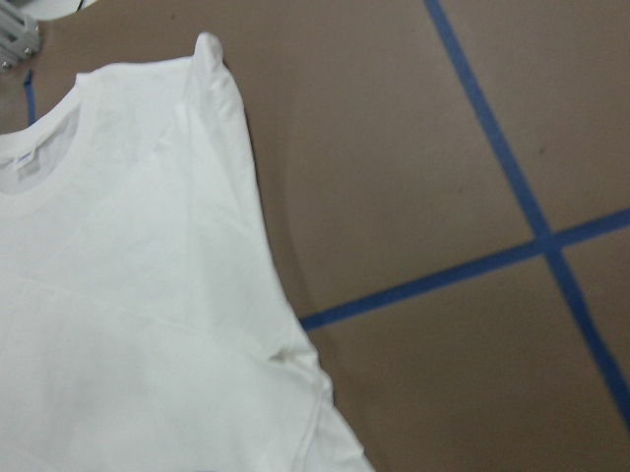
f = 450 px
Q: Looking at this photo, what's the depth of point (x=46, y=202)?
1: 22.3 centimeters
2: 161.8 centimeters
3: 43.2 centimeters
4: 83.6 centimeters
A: 3: 43.2 centimeters
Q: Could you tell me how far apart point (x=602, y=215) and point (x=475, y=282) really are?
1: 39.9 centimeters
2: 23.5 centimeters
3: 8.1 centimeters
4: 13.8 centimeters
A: 3: 8.1 centimeters
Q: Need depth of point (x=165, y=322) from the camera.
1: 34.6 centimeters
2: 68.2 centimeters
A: 1: 34.6 centimeters
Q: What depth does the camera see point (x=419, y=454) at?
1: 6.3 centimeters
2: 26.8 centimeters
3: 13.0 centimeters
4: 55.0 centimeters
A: 2: 26.8 centimeters
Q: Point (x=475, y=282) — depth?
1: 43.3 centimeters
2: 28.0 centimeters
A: 2: 28.0 centimeters
